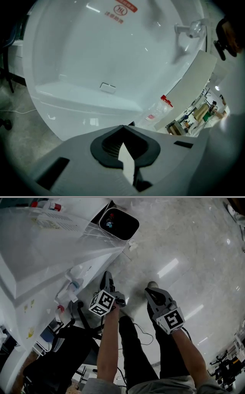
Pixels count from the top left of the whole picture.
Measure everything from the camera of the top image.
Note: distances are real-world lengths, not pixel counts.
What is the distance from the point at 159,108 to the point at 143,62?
67.5cm

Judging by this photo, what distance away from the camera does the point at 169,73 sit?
122mm

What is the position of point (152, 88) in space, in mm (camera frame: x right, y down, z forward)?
(84, -24, 149)

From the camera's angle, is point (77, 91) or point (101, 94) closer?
point (77, 91)

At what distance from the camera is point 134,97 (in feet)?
0.524

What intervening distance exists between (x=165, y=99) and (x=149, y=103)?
0.678 meters

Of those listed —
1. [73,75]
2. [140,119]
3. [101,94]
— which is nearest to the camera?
[73,75]

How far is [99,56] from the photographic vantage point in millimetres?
71

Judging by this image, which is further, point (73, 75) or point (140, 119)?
point (140, 119)

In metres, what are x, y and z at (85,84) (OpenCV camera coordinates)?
(-0.066, -0.022, 0.092)

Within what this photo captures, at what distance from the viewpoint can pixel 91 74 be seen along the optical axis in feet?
0.279

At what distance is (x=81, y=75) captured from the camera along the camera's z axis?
3.11 inches

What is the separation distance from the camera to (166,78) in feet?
0.419

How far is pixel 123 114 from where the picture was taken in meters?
0.139

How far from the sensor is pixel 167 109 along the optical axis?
73.7cm

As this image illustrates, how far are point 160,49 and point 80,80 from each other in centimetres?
16.2

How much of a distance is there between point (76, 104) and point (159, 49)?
17.9cm

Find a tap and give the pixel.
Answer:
(191, 28)
